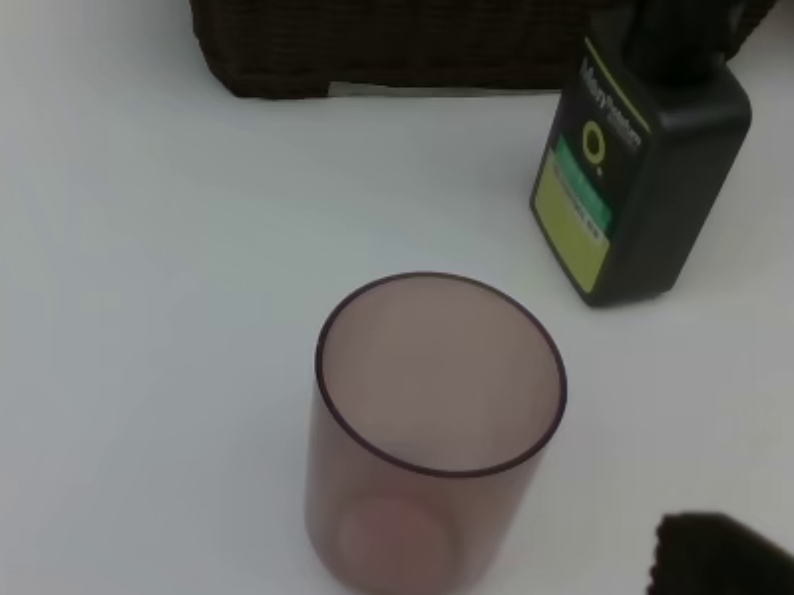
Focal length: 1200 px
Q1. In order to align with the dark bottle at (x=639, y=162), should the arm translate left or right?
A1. right

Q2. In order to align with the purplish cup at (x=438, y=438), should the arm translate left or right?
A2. right

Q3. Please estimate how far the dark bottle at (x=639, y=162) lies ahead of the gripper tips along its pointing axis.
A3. 28.1 centimetres

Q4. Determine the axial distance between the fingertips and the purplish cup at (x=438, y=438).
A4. 24.0 centimetres

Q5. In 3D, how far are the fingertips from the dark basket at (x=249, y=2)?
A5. 38.0 centimetres

